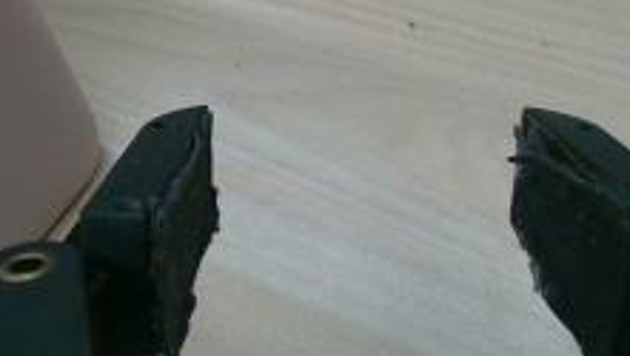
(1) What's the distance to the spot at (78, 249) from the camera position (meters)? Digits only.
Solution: 0.073
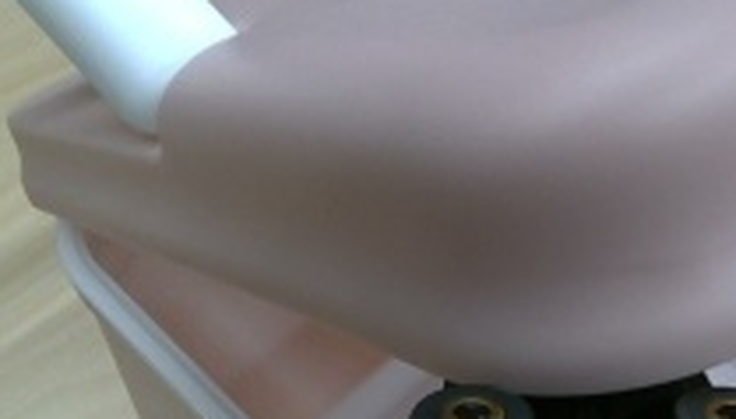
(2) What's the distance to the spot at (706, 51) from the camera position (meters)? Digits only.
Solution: 0.074
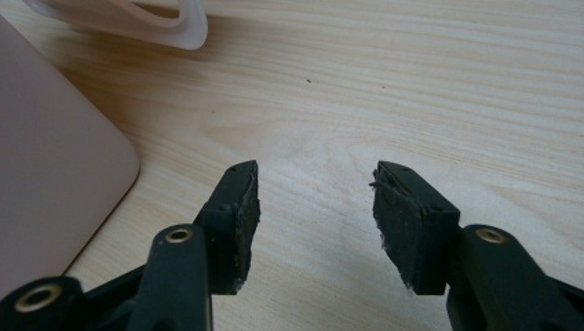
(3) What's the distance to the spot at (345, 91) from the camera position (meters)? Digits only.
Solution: 0.184
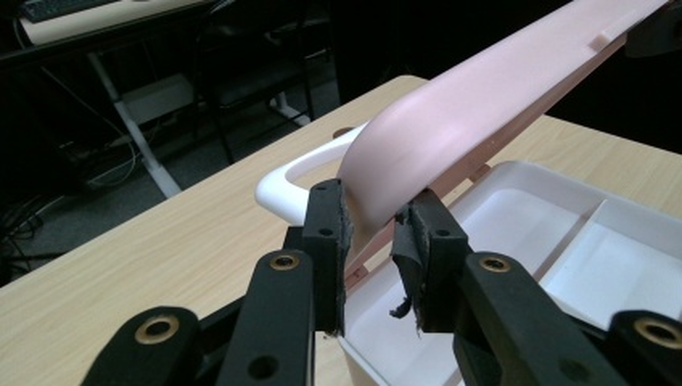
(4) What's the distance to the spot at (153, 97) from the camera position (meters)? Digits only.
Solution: 1.501
